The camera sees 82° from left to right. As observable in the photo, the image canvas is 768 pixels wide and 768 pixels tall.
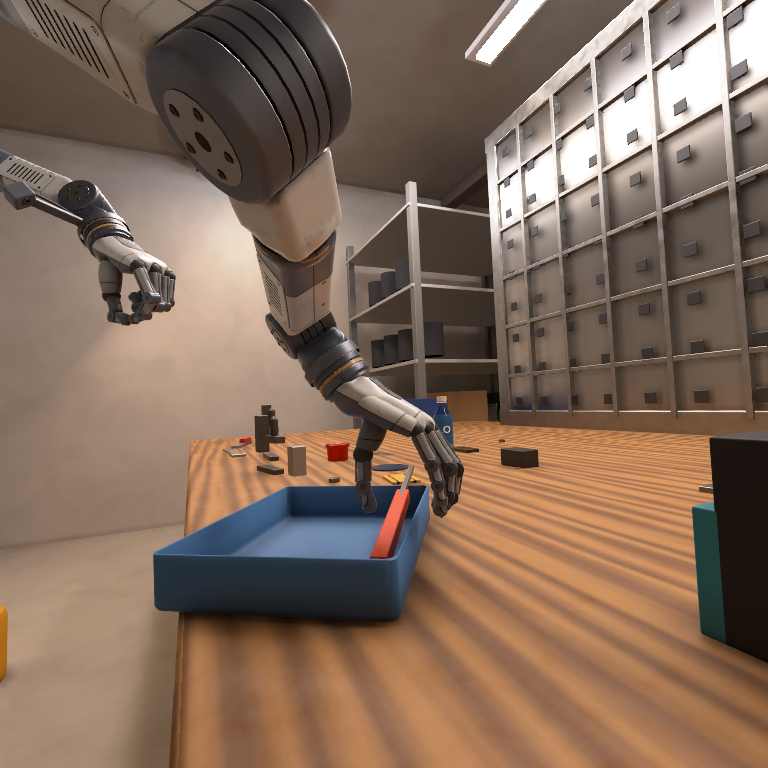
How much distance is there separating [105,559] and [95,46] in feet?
11.143

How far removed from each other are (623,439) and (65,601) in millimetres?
2742

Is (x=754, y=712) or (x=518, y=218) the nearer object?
(x=754, y=712)

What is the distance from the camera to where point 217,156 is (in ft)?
0.744

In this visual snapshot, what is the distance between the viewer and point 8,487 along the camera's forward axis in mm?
3222

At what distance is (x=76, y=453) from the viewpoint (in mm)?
3399

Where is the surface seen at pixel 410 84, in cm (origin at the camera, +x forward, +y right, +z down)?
(305.5, 18.5, -208.8)

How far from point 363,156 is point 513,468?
3680 millimetres

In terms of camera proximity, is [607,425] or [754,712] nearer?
[754,712]

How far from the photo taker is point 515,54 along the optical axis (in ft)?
9.279

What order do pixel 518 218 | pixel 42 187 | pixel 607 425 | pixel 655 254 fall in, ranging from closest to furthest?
pixel 42 187 → pixel 655 254 → pixel 607 425 → pixel 518 218

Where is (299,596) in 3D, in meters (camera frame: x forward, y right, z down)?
(0.355, -0.069, 0.172)

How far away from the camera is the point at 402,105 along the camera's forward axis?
3.269m

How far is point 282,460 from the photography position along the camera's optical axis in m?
1.397

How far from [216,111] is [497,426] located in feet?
8.059

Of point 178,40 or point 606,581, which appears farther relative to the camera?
point 606,581

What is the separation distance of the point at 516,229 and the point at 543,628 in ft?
8.156

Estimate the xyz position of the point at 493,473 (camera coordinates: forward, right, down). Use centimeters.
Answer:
(99.1, 24.8, 20.2)

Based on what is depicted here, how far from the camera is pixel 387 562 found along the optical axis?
34.3cm

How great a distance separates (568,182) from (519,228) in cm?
36.9

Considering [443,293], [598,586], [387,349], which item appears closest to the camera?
[598,586]

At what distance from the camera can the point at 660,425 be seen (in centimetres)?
172.6

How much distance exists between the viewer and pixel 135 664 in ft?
5.450
